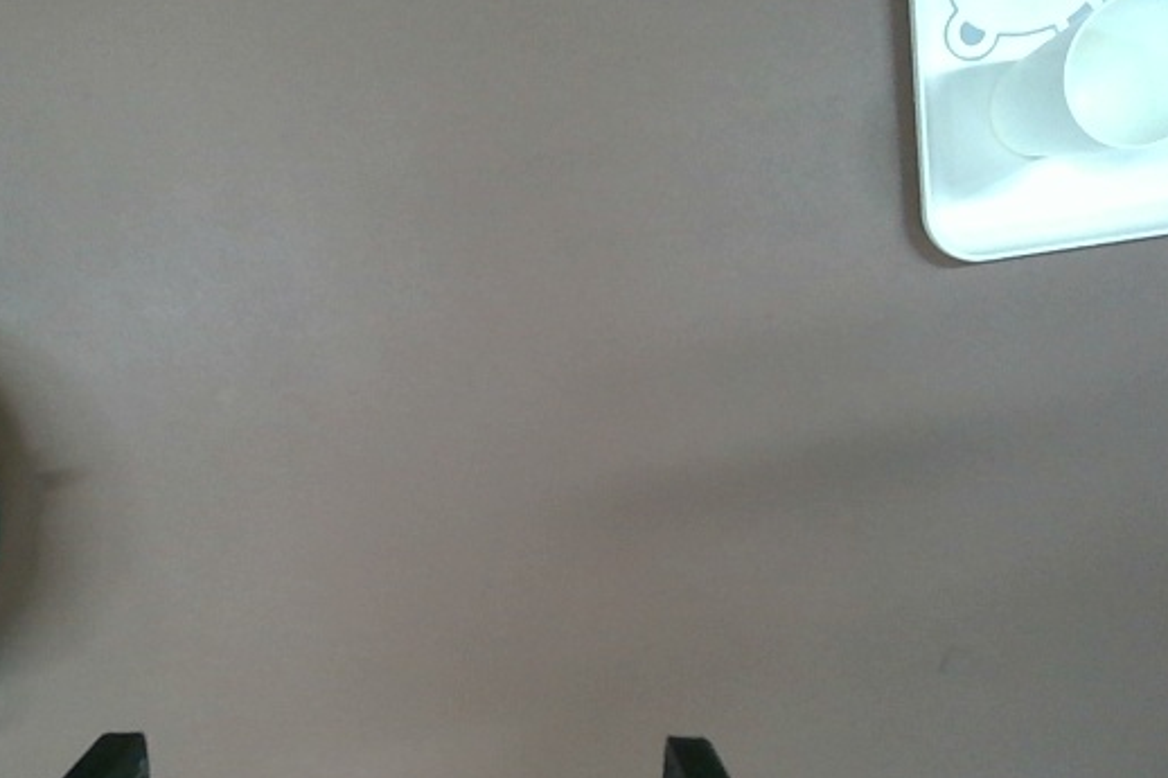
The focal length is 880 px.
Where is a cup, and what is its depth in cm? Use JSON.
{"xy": [1096, 89], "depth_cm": 45.0}
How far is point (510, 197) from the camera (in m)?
0.528
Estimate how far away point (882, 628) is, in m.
0.567
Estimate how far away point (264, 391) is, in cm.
55.0
